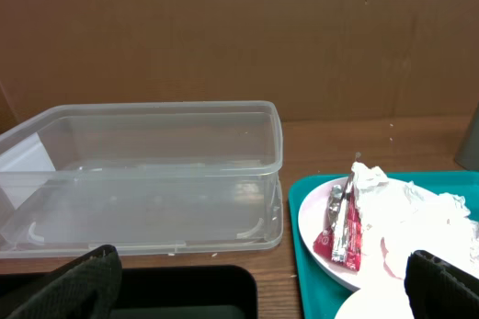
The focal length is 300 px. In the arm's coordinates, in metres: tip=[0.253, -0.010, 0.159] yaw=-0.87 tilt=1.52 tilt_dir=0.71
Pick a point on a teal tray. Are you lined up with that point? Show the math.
Teal tray: at (477, 186)
Spot straight below the gripper: below the image
Gap right in the image ≈ 0.291 m
Gap up in the image ≈ 0.271 m
Image right, in the arm's axes = (cos(yaw), sin(yaw)) = (cos(-0.87), sin(-0.87)) = (0.645, -0.764)
Image up, in the arm's axes = (-sin(yaw), cos(yaw)) = (0.764, 0.645)
Move = gap right · image right + gap up · image up = 0.291 · (0.645, -0.764) + 0.271 · (0.764, 0.645) = (0.395, -0.048) m
Goal = tip + move = (0.253, -0.010) + (0.395, -0.048) = (0.648, -0.058) m
Length of the move = √(0.395² + (-0.048)²) = 0.398 m
Lined up (within 0.02 m)? 0.398 ≥ 0.02, so no
